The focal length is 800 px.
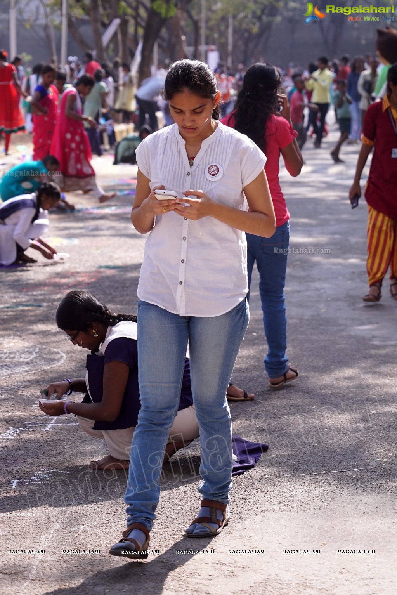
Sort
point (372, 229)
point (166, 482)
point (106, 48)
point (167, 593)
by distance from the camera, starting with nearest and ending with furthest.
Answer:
point (167, 593) < point (166, 482) < point (372, 229) < point (106, 48)

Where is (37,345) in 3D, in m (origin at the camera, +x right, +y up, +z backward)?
(-1.11, -0.33, -5.53)

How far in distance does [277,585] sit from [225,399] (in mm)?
669

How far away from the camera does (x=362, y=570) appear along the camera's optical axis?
2758mm

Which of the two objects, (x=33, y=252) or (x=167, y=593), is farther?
(x=33, y=252)

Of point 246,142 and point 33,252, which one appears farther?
point 33,252

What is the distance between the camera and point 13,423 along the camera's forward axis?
4188mm

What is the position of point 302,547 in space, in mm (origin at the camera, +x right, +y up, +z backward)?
(384, -917, -2945)

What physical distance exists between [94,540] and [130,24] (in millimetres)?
39288

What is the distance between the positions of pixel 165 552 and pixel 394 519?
909mm

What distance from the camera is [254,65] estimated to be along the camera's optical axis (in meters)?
4.31

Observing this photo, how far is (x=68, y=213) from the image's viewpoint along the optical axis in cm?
1090

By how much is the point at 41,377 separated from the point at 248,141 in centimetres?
254

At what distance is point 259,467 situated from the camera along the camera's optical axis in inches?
144

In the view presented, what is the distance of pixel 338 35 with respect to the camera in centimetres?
5453

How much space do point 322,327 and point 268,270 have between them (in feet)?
5.11

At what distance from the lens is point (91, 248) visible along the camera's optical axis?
8703 mm

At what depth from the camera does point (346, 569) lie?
2775mm

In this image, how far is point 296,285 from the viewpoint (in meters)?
7.12

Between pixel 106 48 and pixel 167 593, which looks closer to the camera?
pixel 167 593

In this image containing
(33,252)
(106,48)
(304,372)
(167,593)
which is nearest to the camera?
(167,593)

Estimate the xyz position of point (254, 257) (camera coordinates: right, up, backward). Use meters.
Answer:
(0.32, 0.22, -4.50)

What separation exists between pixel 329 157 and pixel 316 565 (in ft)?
49.7
